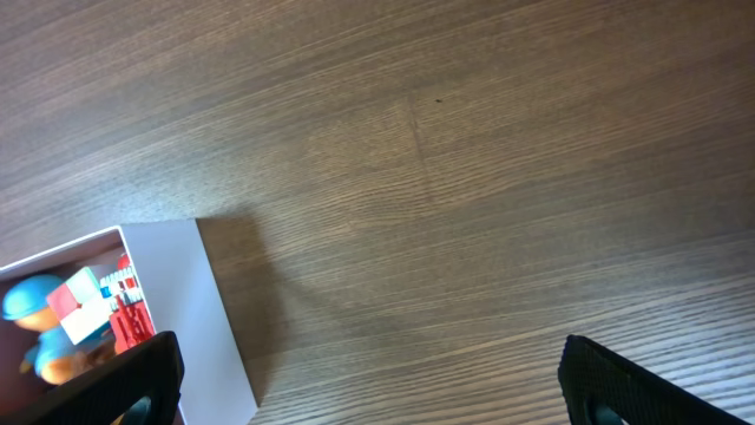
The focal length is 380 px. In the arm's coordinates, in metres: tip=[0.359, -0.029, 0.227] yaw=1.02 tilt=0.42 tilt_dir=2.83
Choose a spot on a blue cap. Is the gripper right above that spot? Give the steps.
Blue cap: pixel (25, 301)
Spot straight below the gripper: (405, 246)
Error right in the image ≈ -0.327 m
Error up in the image ≈ -0.051 m
Image right, in the arm's axes = (cos(yaw), sin(yaw)) = (cos(1.02), sin(1.02)) = (0.523, 0.852)
Image up, in the arm's axes = (-sin(yaw), cos(yaw)) = (-0.852, 0.523)
Move = error right × image right + error up × image up = -0.327 × (0.523, 0.852) + (-0.051) × (-0.852, 0.523) = (-0.128, -0.305) m
Target = tip + move = (0.359, -0.029) + (-0.128, -0.305) = (0.231, -0.334) m
Distance to move = √((-0.128)² + (-0.305)²) = 0.331 m
Lined up (within 0.02 m)? 0.331 ≥ 0.02, so no
